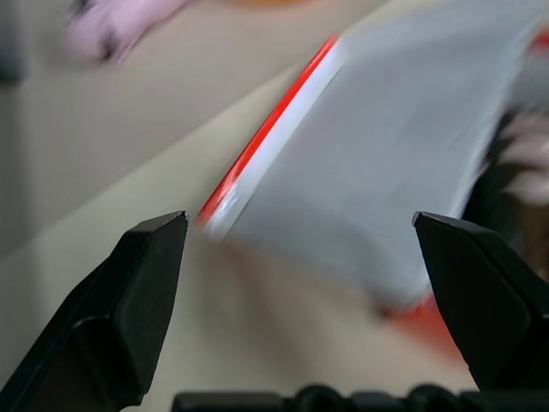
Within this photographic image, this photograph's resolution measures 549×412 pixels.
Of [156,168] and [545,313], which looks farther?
[156,168]

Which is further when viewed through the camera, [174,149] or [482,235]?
[174,149]

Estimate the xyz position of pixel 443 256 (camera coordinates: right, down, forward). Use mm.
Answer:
(45, 13, 89)

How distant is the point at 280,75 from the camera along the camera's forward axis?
0.312 m

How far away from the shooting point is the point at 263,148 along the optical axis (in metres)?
0.275

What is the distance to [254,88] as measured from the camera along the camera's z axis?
30.9 cm

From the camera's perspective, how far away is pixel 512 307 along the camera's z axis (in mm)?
64

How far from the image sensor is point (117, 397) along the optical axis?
6.6cm

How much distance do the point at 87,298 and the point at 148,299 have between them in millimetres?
13

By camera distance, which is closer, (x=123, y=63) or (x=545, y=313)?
(x=545, y=313)

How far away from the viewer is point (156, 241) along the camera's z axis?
78 millimetres

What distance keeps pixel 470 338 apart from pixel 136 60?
359 mm

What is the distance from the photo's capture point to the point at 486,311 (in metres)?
0.070

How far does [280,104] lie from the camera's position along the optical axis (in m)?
0.289

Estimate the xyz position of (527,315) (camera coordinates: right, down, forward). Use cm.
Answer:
(4.6, 2.0, 6.0)

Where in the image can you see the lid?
(386, 145)

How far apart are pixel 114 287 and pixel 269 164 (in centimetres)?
21.9

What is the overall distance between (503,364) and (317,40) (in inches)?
12.64
